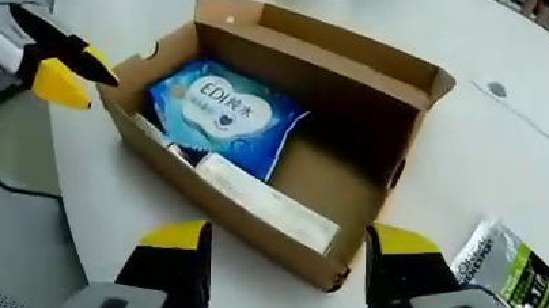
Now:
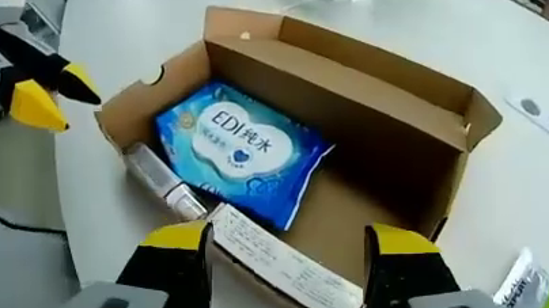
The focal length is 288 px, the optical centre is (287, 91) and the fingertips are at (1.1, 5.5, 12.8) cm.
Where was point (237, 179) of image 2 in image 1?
[222, 140]
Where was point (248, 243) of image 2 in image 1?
[232, 183]
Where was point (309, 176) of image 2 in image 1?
[286, 136]
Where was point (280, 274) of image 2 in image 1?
[262, 210]
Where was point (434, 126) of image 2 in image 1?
[397, 92]
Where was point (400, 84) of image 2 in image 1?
[371, 64]
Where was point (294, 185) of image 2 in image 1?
[272, 144]
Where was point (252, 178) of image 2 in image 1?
[235, 139]
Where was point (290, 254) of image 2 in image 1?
[269, 191]
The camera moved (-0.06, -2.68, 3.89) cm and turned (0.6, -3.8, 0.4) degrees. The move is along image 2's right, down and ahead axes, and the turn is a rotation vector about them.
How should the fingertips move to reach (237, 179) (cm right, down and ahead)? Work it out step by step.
Match in image 1: (222, 140)
Lens distortion: too large to triangulate
Estimated depth ≈ 25.0 cm
Right of the camera ≈ -4.6 cm
Down from the camera ≈ 8.1 cm
From the fingertips = (right, down, depth) - fingertips = (-4.6, 8.1, 25.0) - (1.1, 5.5, 12.8) = (-5.7, 2.6, 12.2) cm
Is that point where the fingertips would close? no
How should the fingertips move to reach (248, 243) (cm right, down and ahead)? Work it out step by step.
Match in image 1: (232, 183)
Lens distortion: too large to triangulate
Estimated depth ≈ 16.6 cm
Right of the camera ≈ -2.5 cm
Down from the camera ≈ 9.9 cm
From the fingertips = (right, down, depth) - fingertips = (-2.5, 9.9, 16.6) - (1.1, 5.5, 12.8) = (-3.6, 4.4, 3.8) cm
Is that point where the fingertips would close? no
